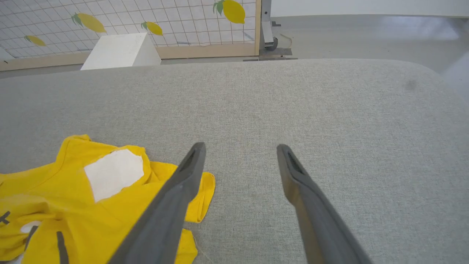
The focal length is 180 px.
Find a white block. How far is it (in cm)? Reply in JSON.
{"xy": [126, 50], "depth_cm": 71.3}
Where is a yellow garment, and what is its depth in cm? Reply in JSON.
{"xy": [46, 193], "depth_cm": 19.5}
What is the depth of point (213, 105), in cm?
26.7
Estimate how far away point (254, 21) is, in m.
0.708
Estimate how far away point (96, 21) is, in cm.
71.5
